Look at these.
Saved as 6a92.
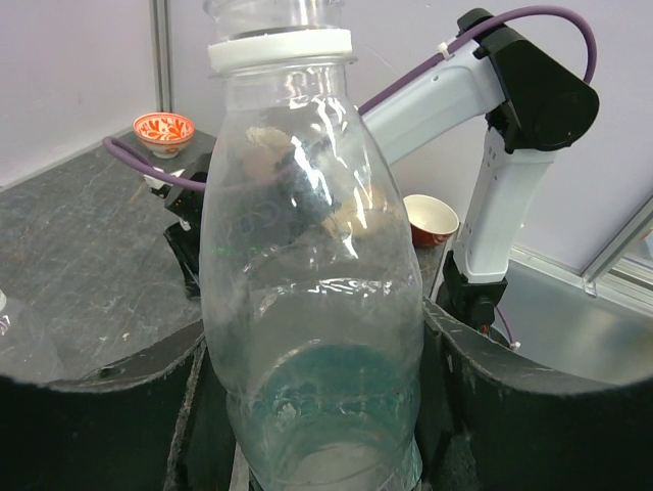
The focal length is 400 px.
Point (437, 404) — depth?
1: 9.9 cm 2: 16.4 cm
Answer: 1
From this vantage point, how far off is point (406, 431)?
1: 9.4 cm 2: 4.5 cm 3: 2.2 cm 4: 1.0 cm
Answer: 1
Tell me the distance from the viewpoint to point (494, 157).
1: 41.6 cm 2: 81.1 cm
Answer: 1
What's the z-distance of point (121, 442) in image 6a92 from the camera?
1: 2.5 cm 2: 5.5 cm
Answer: 2
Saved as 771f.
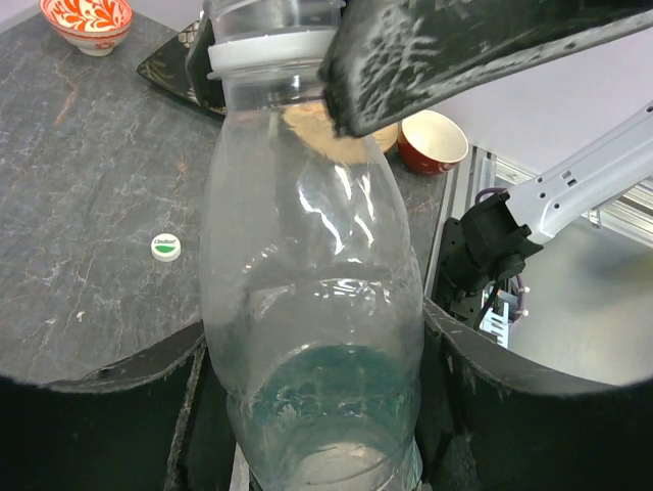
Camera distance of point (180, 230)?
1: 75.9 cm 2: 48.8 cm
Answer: 2
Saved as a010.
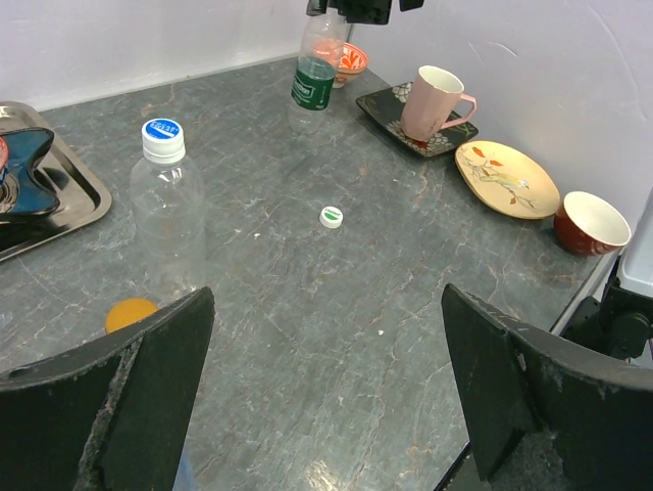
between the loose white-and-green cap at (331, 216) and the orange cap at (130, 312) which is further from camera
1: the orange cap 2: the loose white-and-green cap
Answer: 2
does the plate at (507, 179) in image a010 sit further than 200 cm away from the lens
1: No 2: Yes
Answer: 1
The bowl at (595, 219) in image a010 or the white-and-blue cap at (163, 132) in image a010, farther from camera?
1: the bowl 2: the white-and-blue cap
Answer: 1
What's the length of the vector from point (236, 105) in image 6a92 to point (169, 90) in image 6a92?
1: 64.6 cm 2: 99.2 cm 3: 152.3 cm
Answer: 2
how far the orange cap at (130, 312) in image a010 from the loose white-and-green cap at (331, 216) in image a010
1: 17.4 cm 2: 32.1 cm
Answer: 2
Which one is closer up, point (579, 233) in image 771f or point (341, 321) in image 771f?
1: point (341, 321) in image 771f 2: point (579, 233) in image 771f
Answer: 1
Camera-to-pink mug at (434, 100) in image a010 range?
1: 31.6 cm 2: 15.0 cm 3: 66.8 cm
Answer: 3
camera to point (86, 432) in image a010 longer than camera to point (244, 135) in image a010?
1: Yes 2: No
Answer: 2
